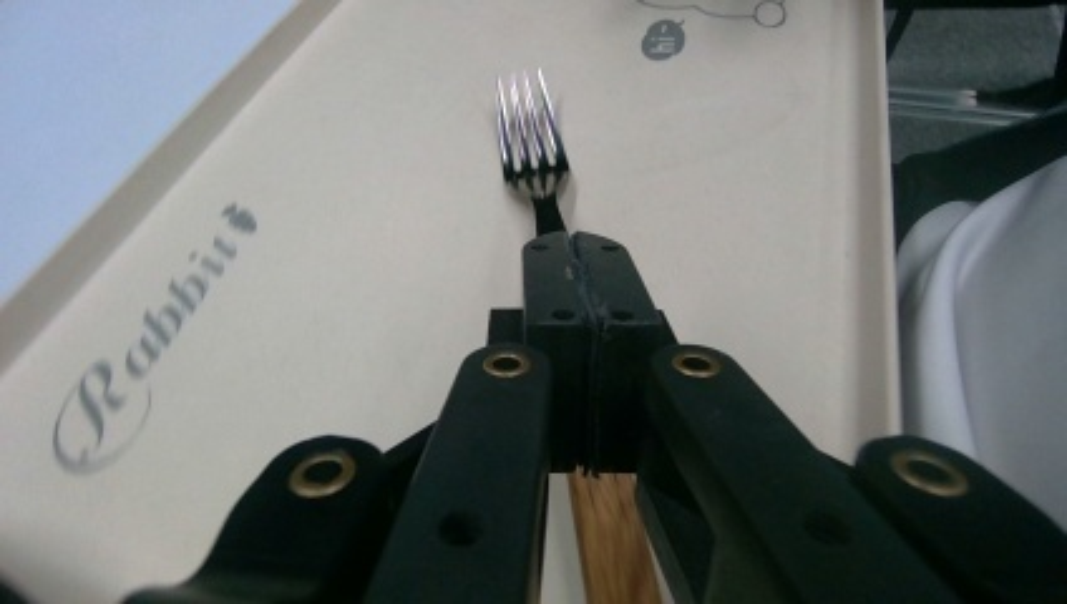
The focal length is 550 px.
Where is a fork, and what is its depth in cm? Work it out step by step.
Location: (527, 132)
Endpoints: (501, 158), (563, 149)
Apparent size = √((563 - 501)² + (158 - 149)²) = 63 px
Physical size ≈ 2.4 cm
Distance from the camera = focal length × physical size / apparent size = 550 × 2.4 / 63 = 21.0 cm
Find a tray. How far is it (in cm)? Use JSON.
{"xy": [265, 313], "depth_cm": 17.8}
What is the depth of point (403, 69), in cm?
24.9
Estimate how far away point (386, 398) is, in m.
0.155
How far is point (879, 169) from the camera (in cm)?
17.9
